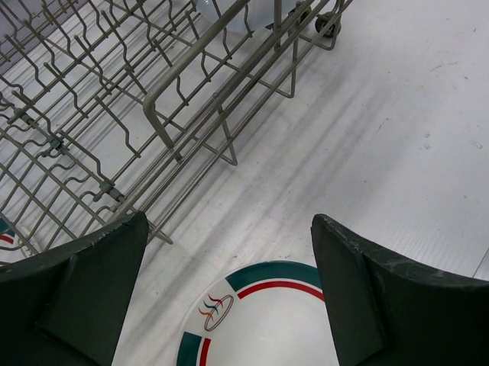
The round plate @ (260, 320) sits 19 centimeters from the gripper's fingertips.
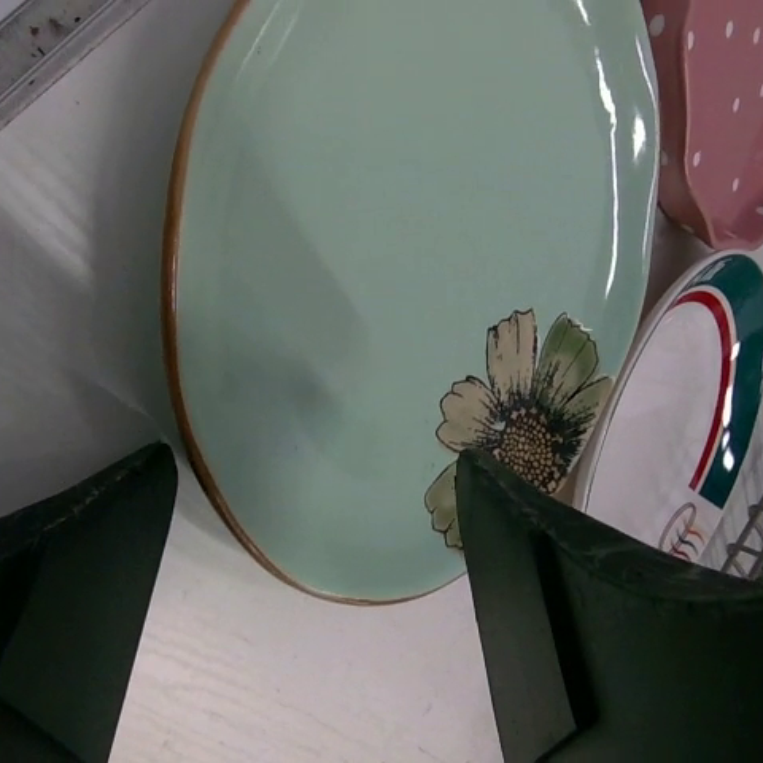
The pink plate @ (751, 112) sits 29 centimeters from the gripper's fingertips.
